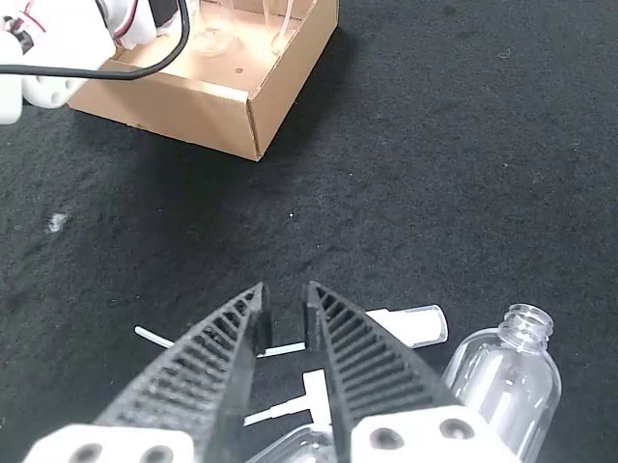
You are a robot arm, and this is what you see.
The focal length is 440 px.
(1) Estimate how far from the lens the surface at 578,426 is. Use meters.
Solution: 0.194 meters
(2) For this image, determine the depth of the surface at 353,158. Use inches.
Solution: 10.8 inches
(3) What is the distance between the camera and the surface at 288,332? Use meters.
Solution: 0.223 meters
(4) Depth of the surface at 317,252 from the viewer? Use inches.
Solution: 9.6 inches
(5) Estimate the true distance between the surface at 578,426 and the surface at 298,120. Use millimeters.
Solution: 226 millimeters
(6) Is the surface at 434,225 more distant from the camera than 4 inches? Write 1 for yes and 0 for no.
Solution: 1
